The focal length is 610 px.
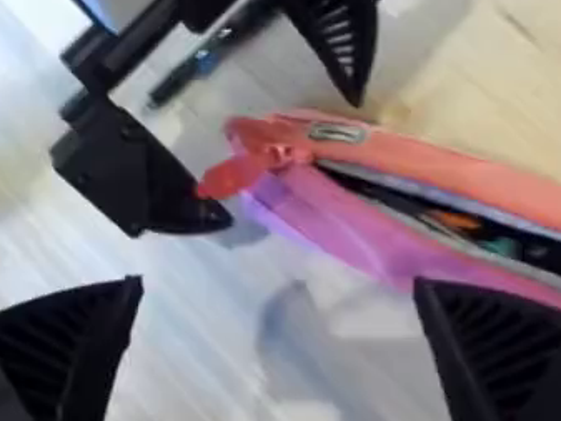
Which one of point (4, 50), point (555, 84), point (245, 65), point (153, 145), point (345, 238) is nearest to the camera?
point (153, 145)

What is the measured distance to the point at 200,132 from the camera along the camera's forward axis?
424mm

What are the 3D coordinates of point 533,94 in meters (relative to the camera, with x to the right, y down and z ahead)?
(0.154, -0.071, 0.378)

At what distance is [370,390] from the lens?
0.39 meters

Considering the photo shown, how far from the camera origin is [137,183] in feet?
0.96

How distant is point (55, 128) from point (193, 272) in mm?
150

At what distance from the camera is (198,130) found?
0.42m

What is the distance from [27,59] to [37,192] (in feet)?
0.33

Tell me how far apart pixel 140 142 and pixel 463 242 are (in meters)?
0.18

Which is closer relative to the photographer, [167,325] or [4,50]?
[167,325]

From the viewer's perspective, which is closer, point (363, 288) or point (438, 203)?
point (438, 203)

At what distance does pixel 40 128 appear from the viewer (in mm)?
451

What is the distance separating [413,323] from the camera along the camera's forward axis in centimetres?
38.6

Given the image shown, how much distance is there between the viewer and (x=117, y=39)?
25.4 cm

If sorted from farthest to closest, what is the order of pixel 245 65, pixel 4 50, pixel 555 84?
pixel 4 50, pixel 245 65, pixel 555 84

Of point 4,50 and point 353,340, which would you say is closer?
point 353,340

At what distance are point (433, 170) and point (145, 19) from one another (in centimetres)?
16.9

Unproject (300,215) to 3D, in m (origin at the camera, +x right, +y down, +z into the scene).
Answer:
(0.011, 0.003, 0.337)

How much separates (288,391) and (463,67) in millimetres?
237

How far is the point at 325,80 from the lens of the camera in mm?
406

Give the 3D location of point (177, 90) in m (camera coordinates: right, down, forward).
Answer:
(-0.072, -0.083, 0.426)

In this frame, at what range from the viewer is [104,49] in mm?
255

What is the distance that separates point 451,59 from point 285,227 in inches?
5.86
